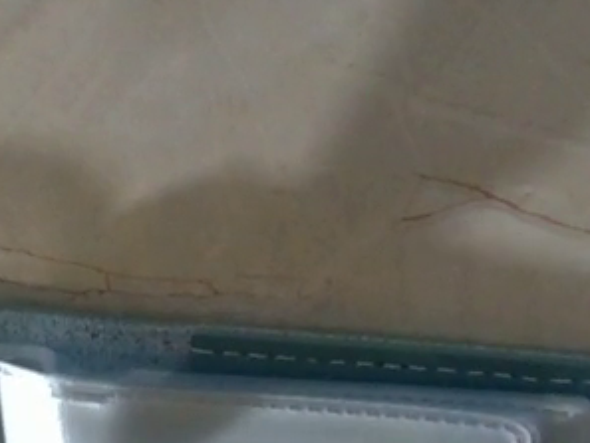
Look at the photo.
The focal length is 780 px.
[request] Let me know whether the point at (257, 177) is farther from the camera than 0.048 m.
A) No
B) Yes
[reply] B) Yes
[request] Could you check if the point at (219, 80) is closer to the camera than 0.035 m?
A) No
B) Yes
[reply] A) No
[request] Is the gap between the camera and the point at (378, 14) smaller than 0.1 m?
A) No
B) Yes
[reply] B) Yes
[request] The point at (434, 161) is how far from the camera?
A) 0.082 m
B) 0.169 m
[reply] A) 0.082 m
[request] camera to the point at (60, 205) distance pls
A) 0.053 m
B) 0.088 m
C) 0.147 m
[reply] B) 0.088 m
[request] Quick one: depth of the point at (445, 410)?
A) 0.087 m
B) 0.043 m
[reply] A) 0.087 m
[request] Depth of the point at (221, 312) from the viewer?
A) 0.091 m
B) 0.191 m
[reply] A) 0.091 m
